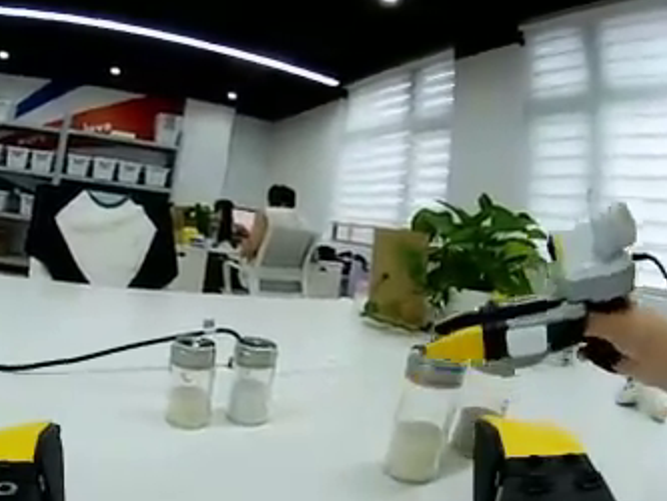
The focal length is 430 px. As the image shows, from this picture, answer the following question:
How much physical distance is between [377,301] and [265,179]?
4881 millimetres

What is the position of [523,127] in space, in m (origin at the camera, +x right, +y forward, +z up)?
(1.375, 2.689, 0.849)

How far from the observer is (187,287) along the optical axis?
284.5 centimetres

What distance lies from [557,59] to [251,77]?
148.14 inches

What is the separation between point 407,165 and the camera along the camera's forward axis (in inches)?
147.31

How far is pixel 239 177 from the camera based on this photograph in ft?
18.230

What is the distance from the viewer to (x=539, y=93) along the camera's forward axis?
2566mm

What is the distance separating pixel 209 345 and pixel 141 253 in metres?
0.871

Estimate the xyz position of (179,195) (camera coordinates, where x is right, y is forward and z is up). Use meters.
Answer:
(-1.909, 4.961, 0.689)

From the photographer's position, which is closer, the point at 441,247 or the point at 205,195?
the point at 441,247

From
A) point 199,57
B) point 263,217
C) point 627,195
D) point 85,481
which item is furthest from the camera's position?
point 199,57

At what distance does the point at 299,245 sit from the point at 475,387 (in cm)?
251.3

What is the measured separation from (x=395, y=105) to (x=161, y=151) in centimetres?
290.7

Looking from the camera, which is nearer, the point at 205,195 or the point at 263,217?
the point at 263,217

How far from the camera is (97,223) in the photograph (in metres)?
1.059

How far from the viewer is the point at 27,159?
152.90 inches

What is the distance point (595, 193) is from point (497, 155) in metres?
0.847

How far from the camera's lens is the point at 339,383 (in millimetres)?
595

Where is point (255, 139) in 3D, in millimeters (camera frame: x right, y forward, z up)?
(-1072, 5679, 1560)

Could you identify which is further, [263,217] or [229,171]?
[229,171]

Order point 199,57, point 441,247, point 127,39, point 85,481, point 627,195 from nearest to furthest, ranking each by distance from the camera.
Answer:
point 85,481
point 441,247
point 627,195
point 127,39
point 199,57

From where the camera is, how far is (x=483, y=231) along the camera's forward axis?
3.266ft

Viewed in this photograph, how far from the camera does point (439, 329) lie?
380mm
